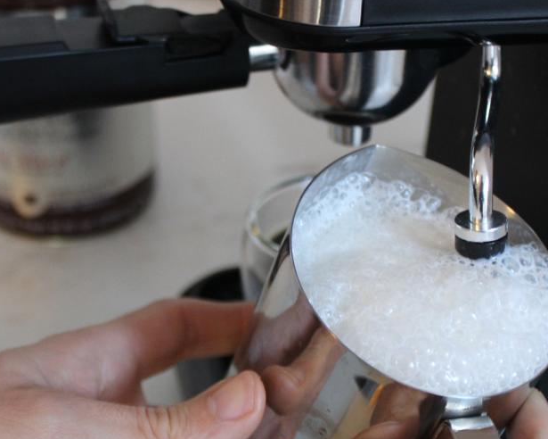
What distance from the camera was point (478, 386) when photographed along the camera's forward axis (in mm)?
305

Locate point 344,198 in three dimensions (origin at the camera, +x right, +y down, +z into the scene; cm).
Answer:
(2, -1, 35)

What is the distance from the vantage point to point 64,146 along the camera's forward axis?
1.79ft

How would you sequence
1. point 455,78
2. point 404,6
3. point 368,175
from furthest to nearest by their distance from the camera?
1. point 455,78
2. point 368,175
3. point 404,6

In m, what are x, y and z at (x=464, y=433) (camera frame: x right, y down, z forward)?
(0.06, 0.06, 0.31)

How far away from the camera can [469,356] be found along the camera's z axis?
0.31 m

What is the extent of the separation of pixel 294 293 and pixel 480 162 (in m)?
0.07

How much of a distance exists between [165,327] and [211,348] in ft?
0.08

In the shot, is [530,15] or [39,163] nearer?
[530,15]

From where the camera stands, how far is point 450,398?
303mm

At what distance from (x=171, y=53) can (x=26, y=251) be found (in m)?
0.26

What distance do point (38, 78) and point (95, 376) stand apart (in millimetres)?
143

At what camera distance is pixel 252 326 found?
1.21 ft

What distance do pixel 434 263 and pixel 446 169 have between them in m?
0.05

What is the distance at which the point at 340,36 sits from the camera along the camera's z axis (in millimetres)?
296

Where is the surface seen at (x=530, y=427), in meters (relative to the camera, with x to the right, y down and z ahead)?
(0.09, 0.07, 0.36)

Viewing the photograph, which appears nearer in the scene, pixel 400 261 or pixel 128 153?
pixel 400 261

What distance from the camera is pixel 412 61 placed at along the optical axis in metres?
0.37

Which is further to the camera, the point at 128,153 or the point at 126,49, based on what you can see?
the point at 128,153

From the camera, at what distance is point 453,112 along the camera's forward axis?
480 millimetres

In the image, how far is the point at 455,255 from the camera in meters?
0.33

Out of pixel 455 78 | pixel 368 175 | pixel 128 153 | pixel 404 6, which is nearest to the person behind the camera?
pixel 404 6

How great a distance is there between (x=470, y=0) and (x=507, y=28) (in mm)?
17
